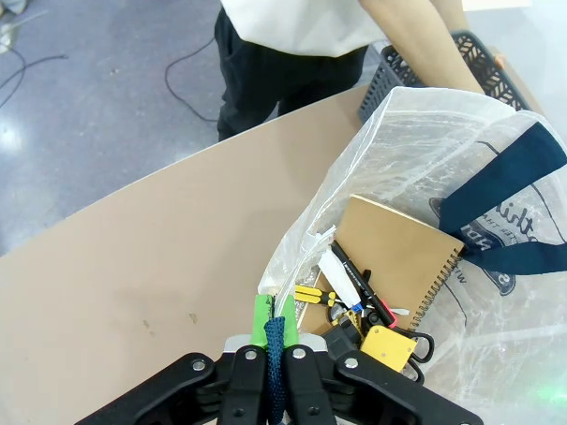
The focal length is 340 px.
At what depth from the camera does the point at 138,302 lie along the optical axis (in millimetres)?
379

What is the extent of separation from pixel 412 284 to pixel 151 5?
6.565 feet

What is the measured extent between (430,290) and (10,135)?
183.7 centimetres

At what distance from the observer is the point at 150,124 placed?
138.7 cm

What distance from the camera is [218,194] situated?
0.433 meters

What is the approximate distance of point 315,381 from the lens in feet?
0.289

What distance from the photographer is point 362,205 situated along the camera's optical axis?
0.333 meters

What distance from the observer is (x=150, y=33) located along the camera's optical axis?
1.536 meters

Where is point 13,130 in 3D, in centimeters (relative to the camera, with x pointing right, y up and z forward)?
(-134.0, 42.0, 127.6)

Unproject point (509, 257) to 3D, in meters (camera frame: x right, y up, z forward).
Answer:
(0.218, -0.042, 0.276)

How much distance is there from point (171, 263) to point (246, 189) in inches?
5.35

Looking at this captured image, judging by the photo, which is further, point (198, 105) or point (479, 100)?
point (198, 105)

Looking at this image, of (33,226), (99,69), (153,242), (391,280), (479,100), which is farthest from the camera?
(99,69)

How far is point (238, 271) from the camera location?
40.9cm

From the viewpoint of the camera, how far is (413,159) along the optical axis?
0.251 metres

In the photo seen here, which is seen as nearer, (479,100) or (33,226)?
(479,100)

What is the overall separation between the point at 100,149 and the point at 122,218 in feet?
3.696

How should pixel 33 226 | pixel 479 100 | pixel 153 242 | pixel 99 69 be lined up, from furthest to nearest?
pixel 99 69 → pixel 33 226 → pixel 153 242 → pixel 479 100

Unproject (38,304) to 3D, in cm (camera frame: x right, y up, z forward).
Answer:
(-32.1, -12.0, 35.3)

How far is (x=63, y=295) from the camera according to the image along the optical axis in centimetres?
36.4

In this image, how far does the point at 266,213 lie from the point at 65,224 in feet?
0.902

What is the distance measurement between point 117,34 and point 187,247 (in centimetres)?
168.3

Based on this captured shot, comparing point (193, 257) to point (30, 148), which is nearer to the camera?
point (193, 257)
